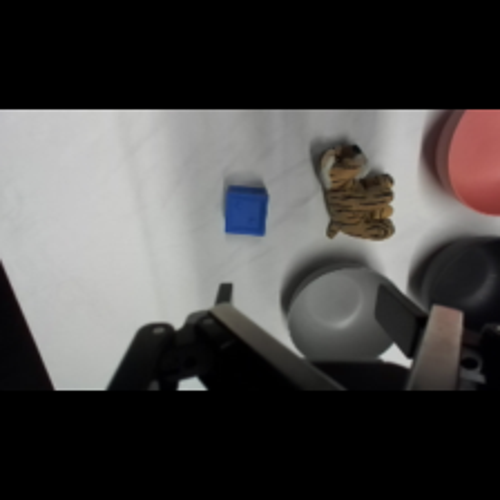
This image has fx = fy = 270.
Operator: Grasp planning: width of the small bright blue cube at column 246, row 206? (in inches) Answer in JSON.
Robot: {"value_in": 2}
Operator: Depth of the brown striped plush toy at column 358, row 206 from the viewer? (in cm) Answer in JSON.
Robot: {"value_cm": 35}
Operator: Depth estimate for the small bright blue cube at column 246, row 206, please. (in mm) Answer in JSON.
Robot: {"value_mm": 360}
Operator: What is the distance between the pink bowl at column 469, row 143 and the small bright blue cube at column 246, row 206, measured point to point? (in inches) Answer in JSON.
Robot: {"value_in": 13}
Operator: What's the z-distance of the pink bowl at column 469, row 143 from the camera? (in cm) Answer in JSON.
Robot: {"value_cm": 37}
